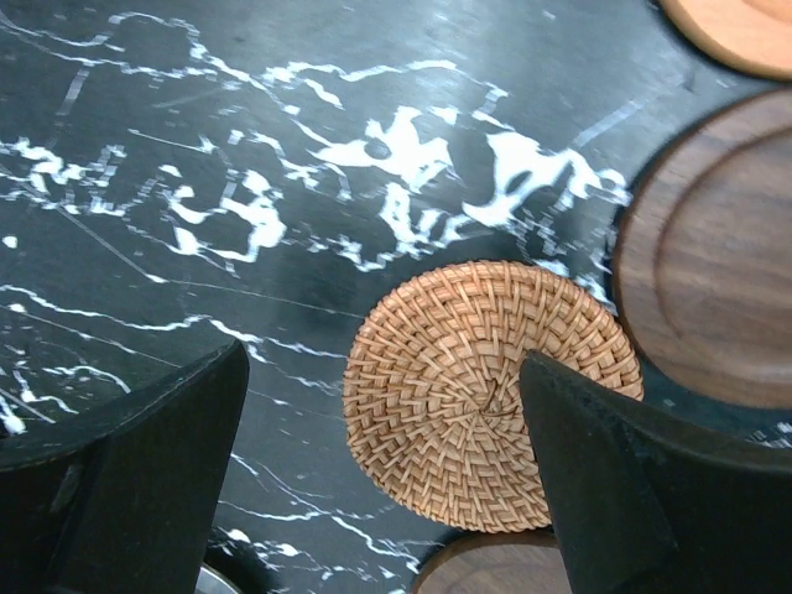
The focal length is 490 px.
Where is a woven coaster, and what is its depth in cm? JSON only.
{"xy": [433, 402], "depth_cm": 15.9}
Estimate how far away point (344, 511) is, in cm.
18.9
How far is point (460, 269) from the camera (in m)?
0.146
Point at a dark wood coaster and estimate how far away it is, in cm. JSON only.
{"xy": [702, 262], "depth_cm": 13.7}
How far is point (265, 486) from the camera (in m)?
0.192
